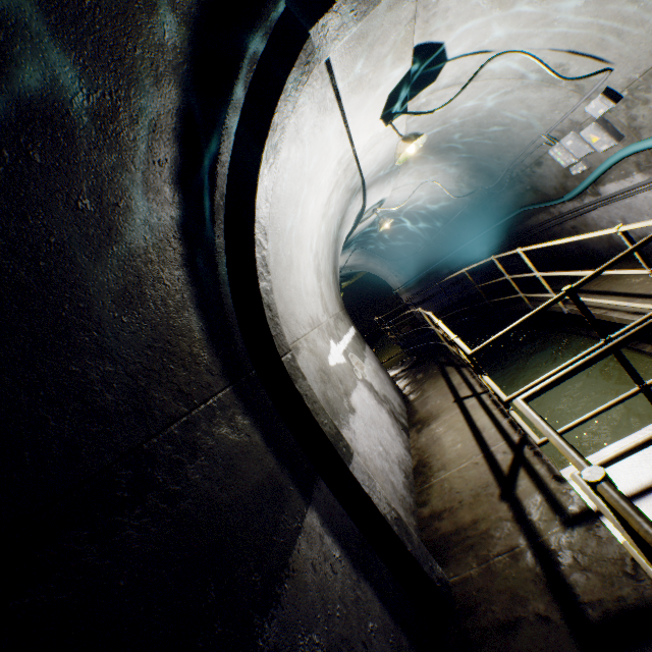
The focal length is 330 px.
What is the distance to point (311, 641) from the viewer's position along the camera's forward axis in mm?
1482

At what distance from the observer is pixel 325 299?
5.32 metres

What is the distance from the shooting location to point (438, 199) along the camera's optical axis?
27.8ft

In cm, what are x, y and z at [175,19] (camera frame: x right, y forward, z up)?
(-66, 142, 134)

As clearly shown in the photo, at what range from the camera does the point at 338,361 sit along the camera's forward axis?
14.5 feet

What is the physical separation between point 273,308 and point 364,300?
21.6 meters

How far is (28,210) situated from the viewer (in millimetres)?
1030

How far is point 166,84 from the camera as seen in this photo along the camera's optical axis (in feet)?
4.91

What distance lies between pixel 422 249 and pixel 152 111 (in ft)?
33.1

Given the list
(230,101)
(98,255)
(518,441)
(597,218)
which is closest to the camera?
(98,255)

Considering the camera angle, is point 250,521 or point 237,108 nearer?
point 250,521

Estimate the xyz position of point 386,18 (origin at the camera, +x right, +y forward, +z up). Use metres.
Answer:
(0.46, 2.48, 2.34)

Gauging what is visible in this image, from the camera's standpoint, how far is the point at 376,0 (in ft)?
6.76

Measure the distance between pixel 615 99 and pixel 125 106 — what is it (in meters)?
5.00

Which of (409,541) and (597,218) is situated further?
(597,218)

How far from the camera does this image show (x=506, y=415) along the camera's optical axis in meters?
3.93

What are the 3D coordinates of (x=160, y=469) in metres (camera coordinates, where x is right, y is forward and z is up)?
(-0.67, 1.31, -0.58)

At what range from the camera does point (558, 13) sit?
10.1ft

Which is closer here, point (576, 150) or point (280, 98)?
point (280, 98)

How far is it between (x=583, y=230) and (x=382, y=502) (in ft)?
21.2

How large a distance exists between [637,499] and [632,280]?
155 inches

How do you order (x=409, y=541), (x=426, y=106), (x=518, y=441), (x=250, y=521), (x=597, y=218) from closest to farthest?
(x=250, y=521) < (x=409, y=541) < (x=518, y=441) < (x=426, y=106) < (x=597, y=218)

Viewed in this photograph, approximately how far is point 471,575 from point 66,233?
3281 mm
